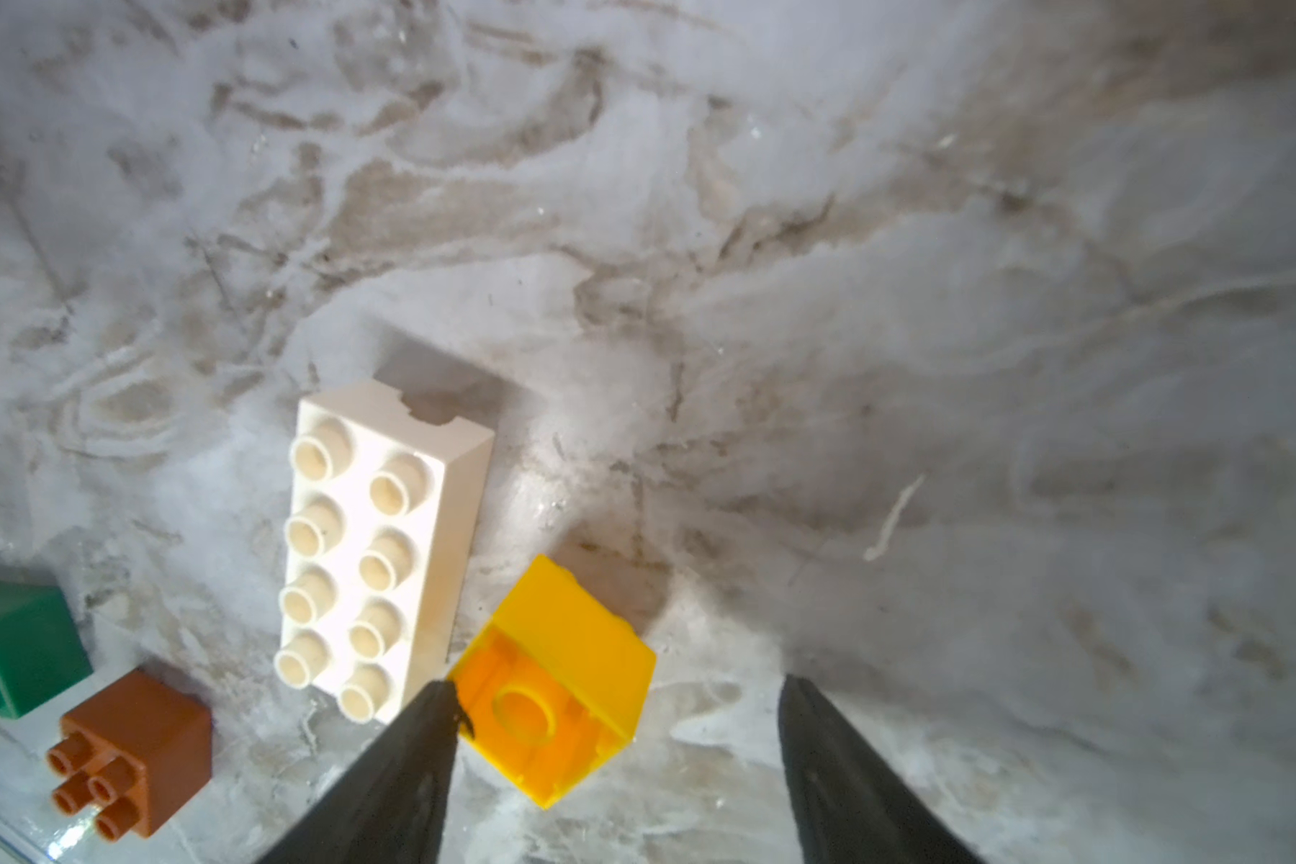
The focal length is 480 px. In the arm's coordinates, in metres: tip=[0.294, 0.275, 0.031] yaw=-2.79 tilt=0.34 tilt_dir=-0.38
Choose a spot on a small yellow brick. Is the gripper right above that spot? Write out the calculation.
Small yellow brick: pixel (568, 649)
Going straight down, the gripper lands at: (624, 705)
Gap right in the image ≈ -0.011 m
Gap up in the image ≈ 0.011 m
Image right, in the arm's axes = (cos(yaw), sin(yaw)) = (cos(-2.79), sin(-2.79)) = (-0.939, -0.344)
Image up, in the arm's axes = (-sin(yaw), cos(yaw)) = (0.344, -0.939)
Move = gap right · image right + gap up · image up = -0.011 · (-0.939, -0.344) + 0.011 · (0.344, -0.939) = (0.014, -0.007) m
New position = tip + move = (0.294, 0.275) + (0.014, -0.007) = (0.308, 0.268) m
Distance to move = √(0.014² + (-0.007)²) = 0.016 m
Lined up (within 0.02 m)? 0.016 < 0.02, so yes
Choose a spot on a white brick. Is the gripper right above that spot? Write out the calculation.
White brick: pixel (374, 552)
Going straight down, the gripper lands at: (624, 705)
Gap right in the image ≈ -0.046 m
Gap up in the image ≈ 0.029 m
Image right, in the arm's axes = (cos(yaw), sin(yaw)) = (cos(-2.79), sin(-2.79)) = (-0.939, -0.344)
Image up, in the arm's axes = (-sin(yaw), cos(yaw)) = (0.344, -0.939)
Move = gap right · image right + gap up · image up = -0.046 · (-0.939, -0.344) + 0.029 · (0.344, -0.939) = (0.053, -0.011) m
New position = tip + move = (0.294, 0.275) + (0.053, -0.011) = (0.347, 0.264) m
Distance to move = √(0.053² + (-0.011)²) = 0.054 m
Lined up (within 0.02 m)? 0.054 ≥ 0.02, so no
